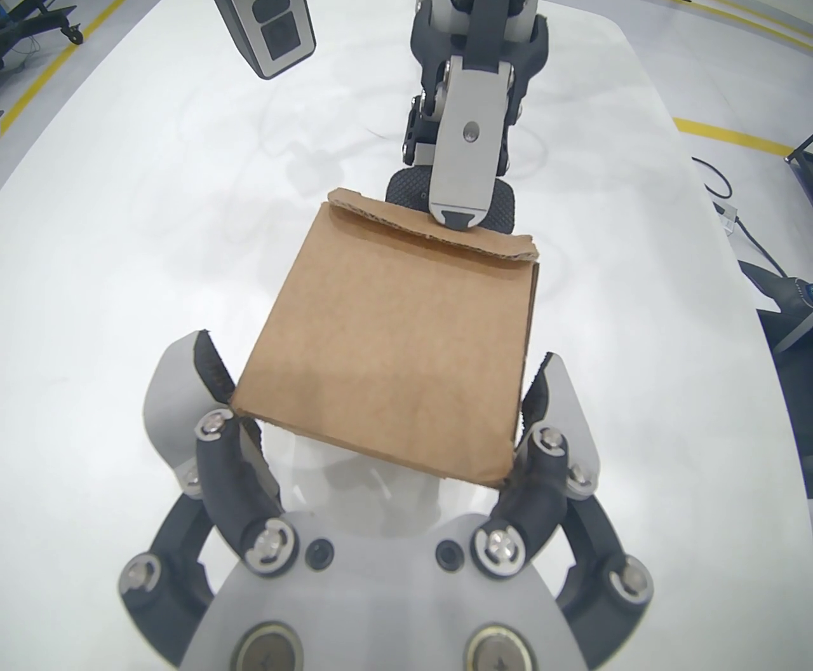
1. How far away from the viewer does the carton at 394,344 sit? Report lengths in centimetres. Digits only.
9.2
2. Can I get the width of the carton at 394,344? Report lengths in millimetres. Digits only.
82
